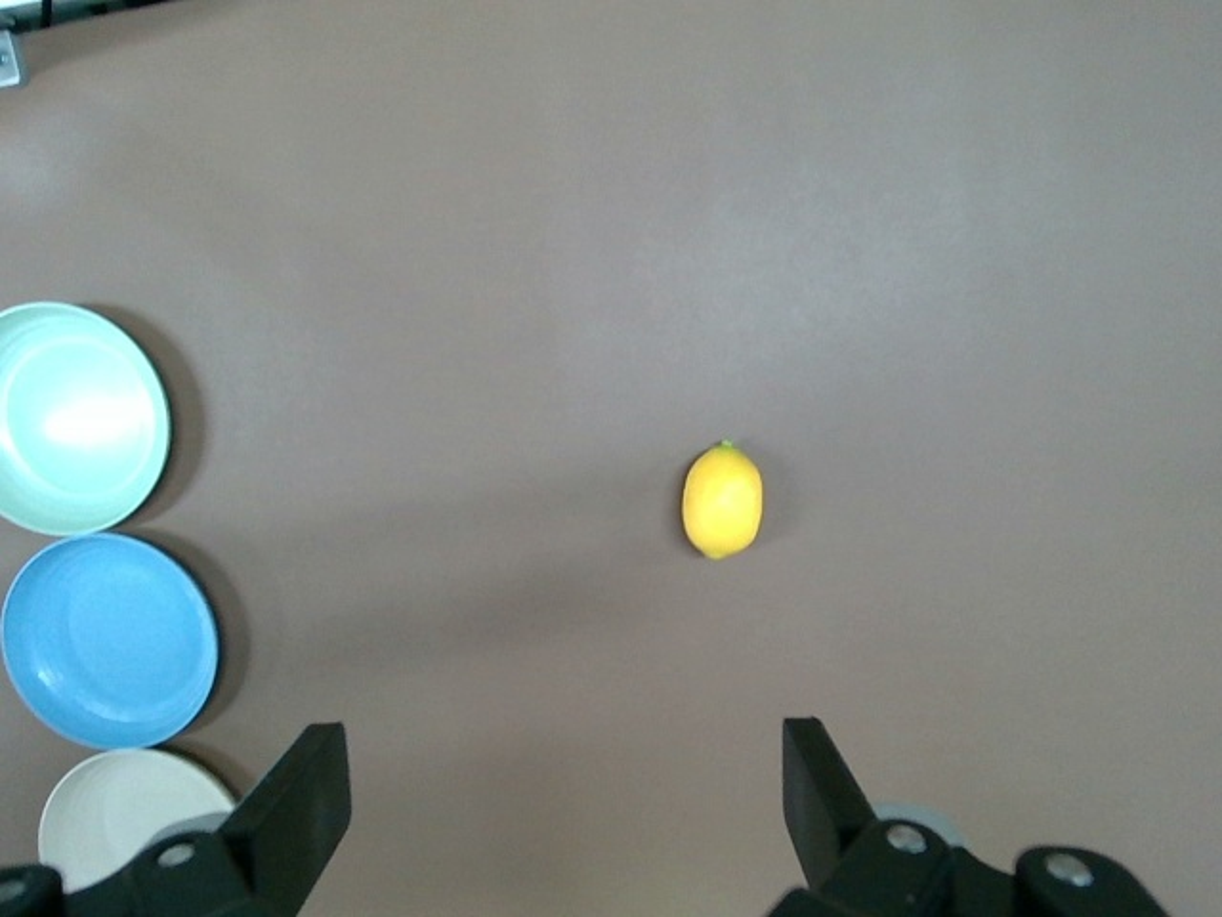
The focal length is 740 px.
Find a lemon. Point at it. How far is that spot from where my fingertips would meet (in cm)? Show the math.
Where the fingertips would meet: at (567, 730), depth ≈ 16.4 cm
Lemon: at (722, 491), depth ≈ 56.0 cm
Ahead = object depth − fingertip depth = 56.0 − 16.4 = 39.6 cm
Right of the fingertips ≈ 9.2 cm
Down from the fingertips ≈ -3.7 cm
Distance = √(ahead² + right² + down²) = √(39.6² + 9.2² + (-3.7)²) = 40.8 cm
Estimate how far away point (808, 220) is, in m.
0.58
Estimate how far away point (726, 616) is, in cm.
62.6
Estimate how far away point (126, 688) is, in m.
0.67
